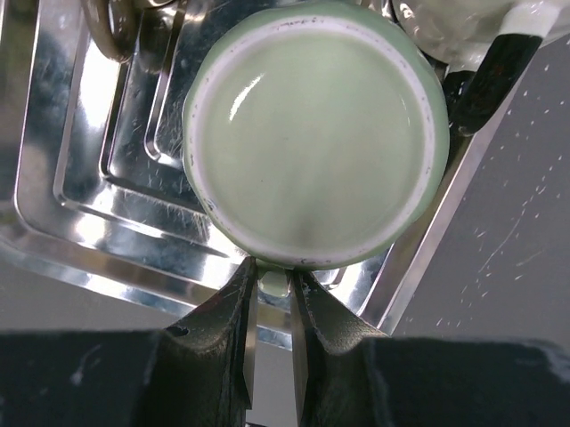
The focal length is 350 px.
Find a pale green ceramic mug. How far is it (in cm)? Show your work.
Position in the image: (315, 144)
Edge pixels: (182, 146), (446, 126)
Apparent span = √((446 − 182)² + (146 − 126)²) = 265 px
Real span ≈ 7.5 cm
Depth = focal length × real span ÷ apparent span = 350 × 7.5 ÷ 265 = 9.9 cm
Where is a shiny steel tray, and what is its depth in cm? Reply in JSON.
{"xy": [101, 213], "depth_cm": 20.3}
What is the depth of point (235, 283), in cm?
10.9
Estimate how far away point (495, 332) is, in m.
0.226
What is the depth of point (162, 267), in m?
0.213
